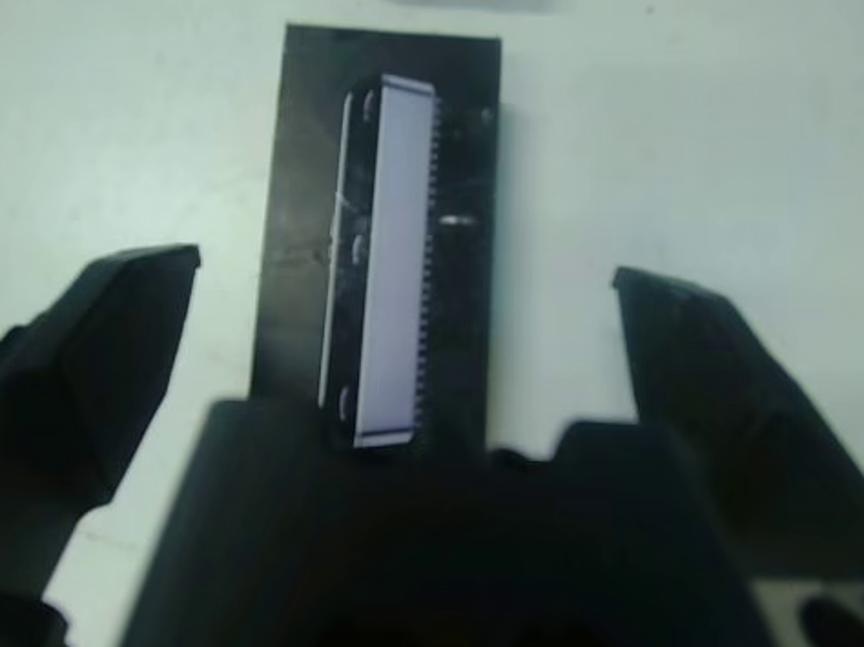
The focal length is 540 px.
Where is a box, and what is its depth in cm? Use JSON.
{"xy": [378, 239], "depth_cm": 12.4}
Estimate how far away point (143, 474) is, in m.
0.141
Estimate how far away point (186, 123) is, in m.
0.155
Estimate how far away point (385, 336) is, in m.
0.121
